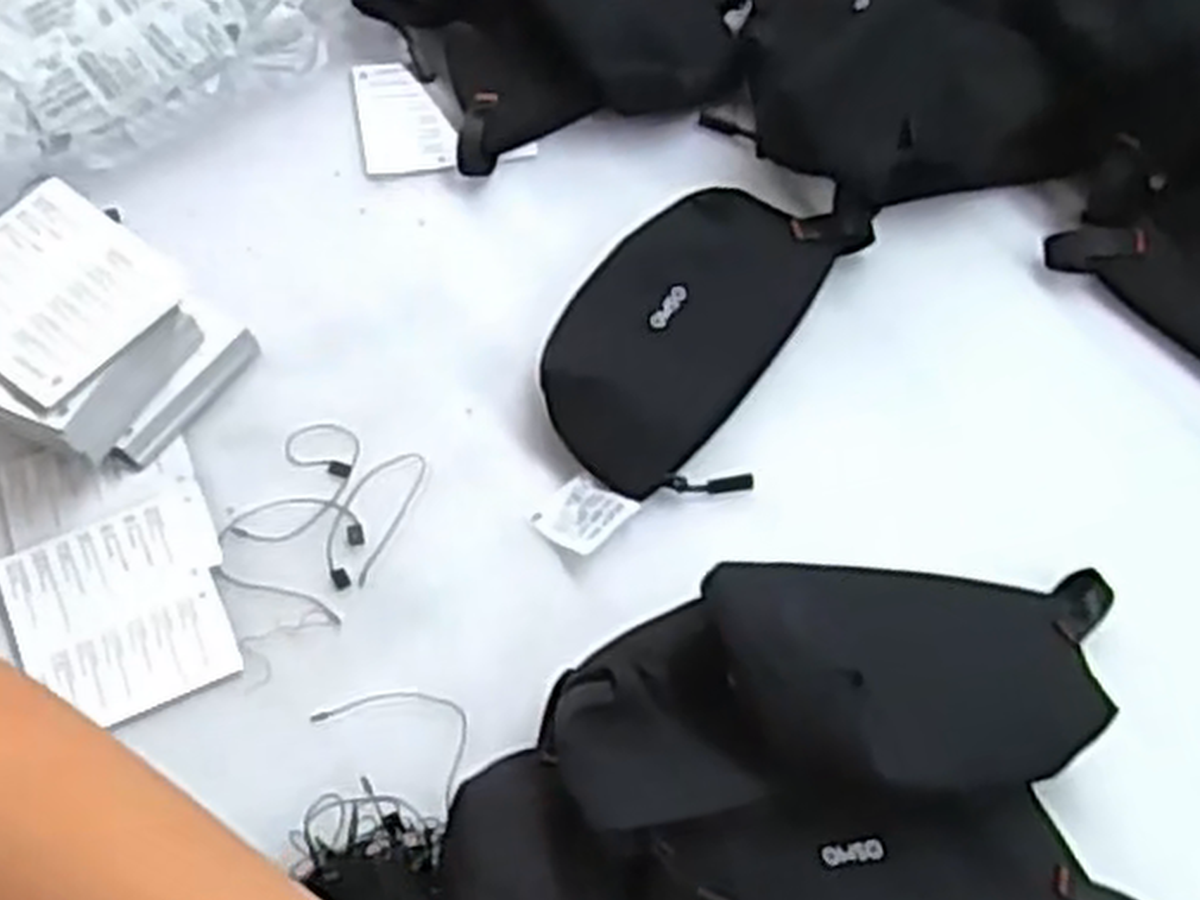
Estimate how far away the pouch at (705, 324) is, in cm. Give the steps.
Edge pixels: (840, 201), (607, 488)
Actual size ≈ 19.5 cm
Apparent size = √((840 - 607)² + (488 - 201)²) = 370 px
Focal length ≈ 1260 px
Depth = focal length · actual size / apparent size = 1260 · 19.5 / 370 = 66.4 cm
